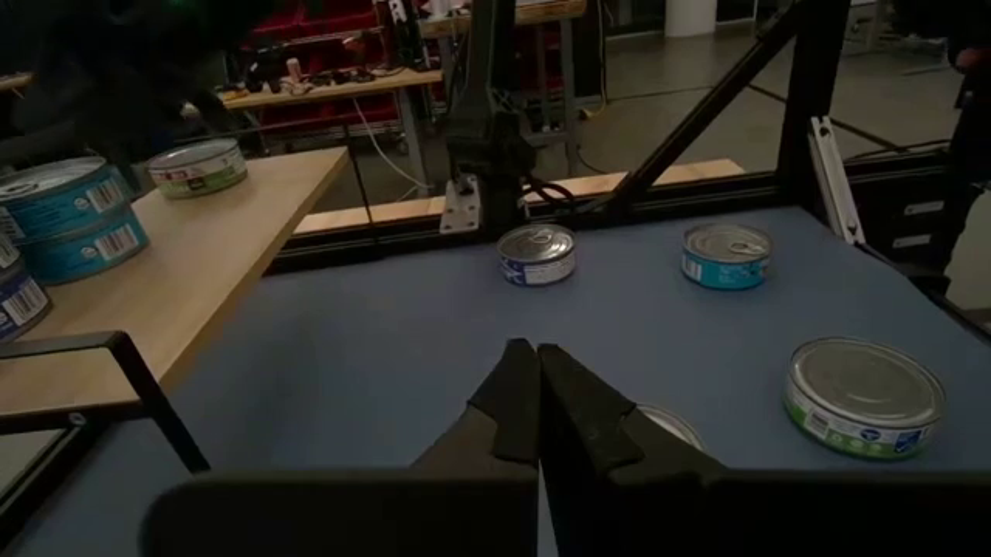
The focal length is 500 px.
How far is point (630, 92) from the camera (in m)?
4.10
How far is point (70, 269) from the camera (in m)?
0.35
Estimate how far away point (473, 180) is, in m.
0.70
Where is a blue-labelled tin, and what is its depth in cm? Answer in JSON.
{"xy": [728, 248], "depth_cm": 49.2}
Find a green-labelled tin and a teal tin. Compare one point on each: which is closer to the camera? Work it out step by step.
Green-labelled tin: at (197, 169), depth ≈ 46.5 cm
Teal tin: at (67, 257), depth ≈ 34.6 cm
Depths: 34.6 < 46.5
Closer: teal tin
